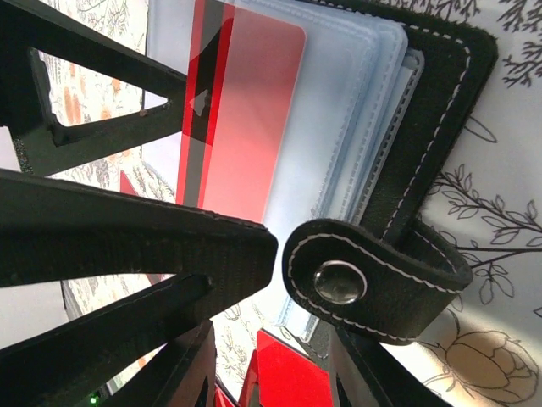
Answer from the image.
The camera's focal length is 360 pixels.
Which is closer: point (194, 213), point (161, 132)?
Point (194, 213).

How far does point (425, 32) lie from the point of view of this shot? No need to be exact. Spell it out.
Seven centimetres.

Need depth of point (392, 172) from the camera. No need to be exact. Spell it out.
Nine centimetres.

